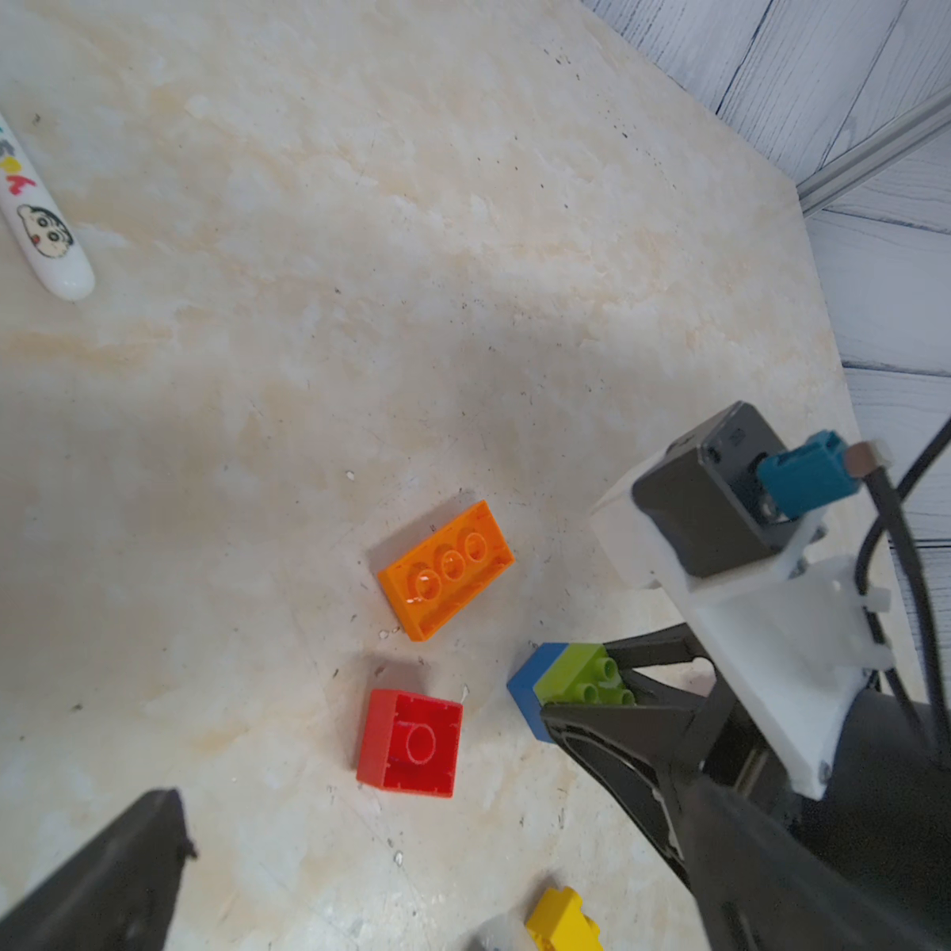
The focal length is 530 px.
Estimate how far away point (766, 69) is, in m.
0.553
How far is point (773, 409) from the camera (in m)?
0.492
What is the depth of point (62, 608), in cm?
16.0
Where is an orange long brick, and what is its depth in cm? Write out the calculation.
Position in the image: (460, 559)
Edge pixels: (426, 539), (470, 600)
Size in the image = sqrt((470 - 426)^2 + (600 - 539)^2) = 75 px
Real size: about 3.1 cm
Depth = focal length * real size / size in the image = 530 * 3.1 / 75 = 21.9 cm
